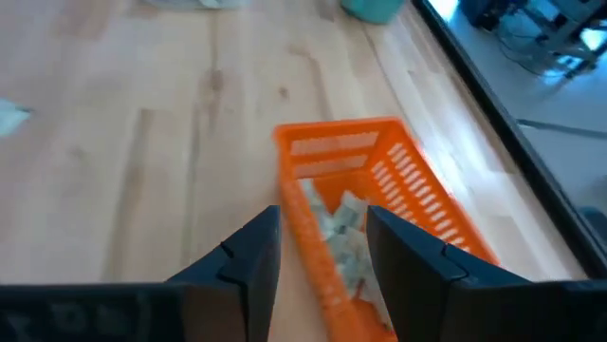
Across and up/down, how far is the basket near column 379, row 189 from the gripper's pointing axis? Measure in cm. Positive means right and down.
[5.7, 5.4]
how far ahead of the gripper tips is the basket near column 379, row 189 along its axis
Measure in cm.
14.8
